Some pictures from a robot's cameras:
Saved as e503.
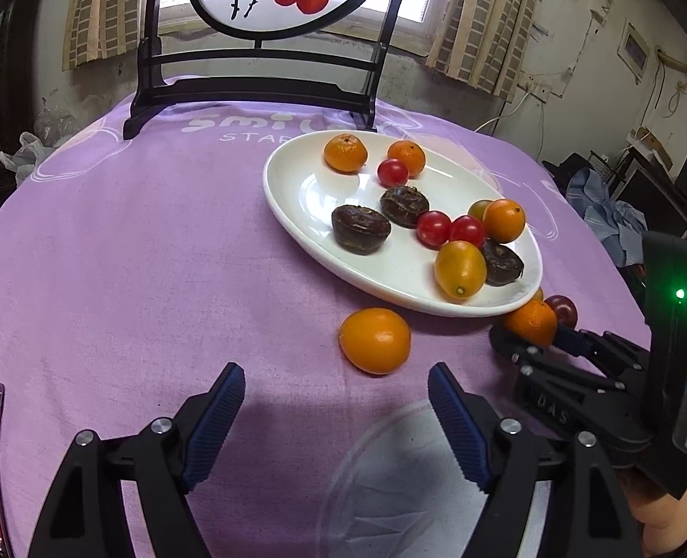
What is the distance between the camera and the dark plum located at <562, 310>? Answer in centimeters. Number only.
18.9
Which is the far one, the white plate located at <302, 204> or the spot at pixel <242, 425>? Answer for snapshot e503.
white plate located at <302, 204>
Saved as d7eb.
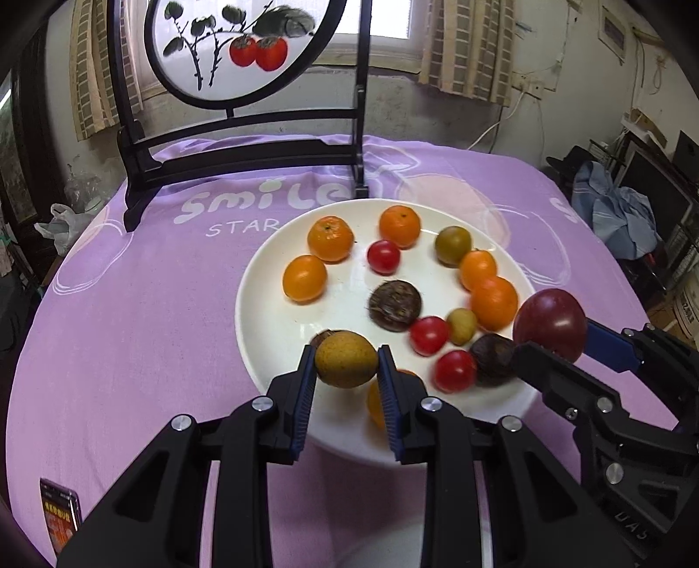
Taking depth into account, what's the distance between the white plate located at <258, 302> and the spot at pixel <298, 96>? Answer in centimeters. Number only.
88.0
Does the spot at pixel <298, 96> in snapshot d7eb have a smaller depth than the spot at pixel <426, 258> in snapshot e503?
no
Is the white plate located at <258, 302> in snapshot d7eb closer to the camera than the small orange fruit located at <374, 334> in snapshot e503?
no
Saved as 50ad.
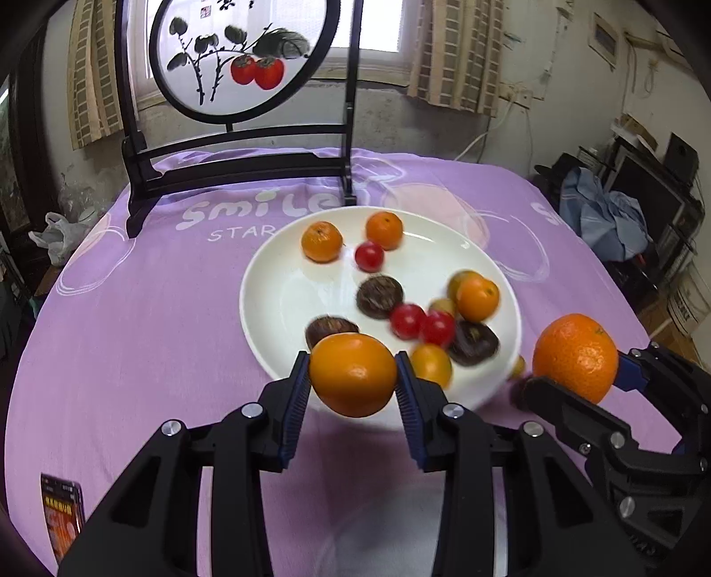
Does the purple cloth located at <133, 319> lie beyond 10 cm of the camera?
yes
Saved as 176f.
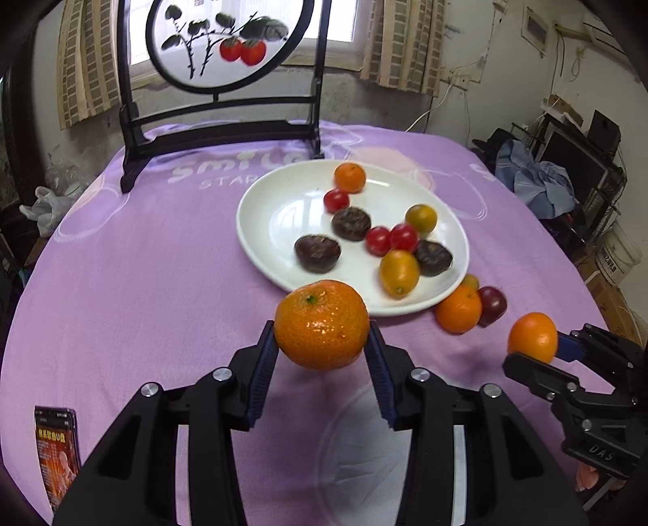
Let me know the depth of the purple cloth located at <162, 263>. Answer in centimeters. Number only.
22.5
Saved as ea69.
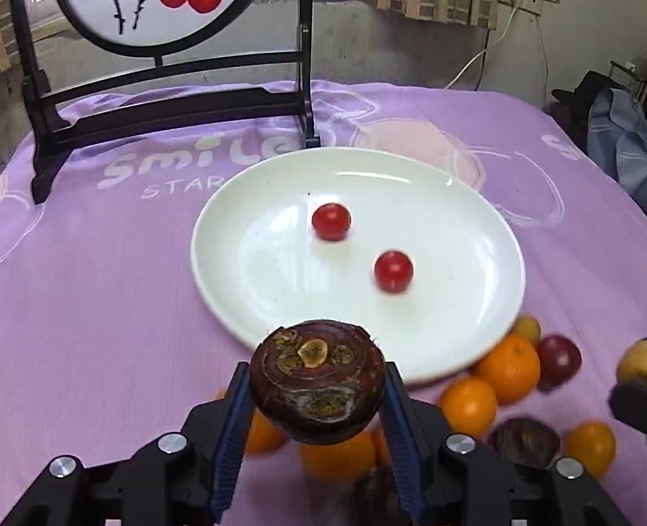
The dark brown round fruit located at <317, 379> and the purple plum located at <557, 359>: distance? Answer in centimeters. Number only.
19.5
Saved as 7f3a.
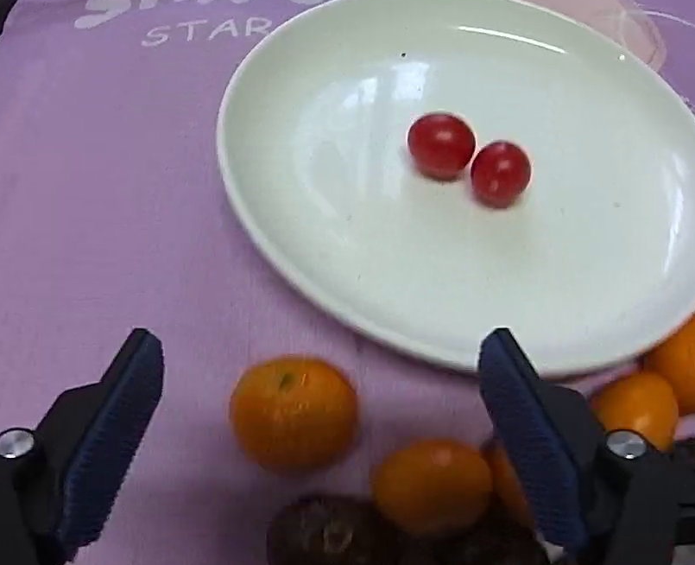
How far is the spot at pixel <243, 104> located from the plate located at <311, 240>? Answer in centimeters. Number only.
7.8
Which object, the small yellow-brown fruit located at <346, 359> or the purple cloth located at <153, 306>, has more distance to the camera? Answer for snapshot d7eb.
purple cloth
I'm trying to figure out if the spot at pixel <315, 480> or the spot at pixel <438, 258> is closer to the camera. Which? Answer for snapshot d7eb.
spot at pixel <315, 480>
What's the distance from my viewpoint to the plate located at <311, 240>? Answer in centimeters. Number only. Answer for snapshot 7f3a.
22.4
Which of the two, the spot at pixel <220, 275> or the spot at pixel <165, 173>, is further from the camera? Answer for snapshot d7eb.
spot at pixel <165, 173>
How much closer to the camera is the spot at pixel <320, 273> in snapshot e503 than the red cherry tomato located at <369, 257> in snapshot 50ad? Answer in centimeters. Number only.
7.6
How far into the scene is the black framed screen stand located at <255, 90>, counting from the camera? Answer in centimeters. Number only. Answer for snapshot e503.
34.9
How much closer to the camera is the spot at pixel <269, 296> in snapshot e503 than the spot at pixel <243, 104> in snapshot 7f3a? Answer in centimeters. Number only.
6.8
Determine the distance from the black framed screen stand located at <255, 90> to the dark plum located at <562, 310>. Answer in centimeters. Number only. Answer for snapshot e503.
45.9
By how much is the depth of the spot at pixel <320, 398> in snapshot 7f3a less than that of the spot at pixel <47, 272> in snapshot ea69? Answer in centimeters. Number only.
10.0
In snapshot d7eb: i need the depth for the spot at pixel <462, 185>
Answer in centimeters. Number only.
35.4
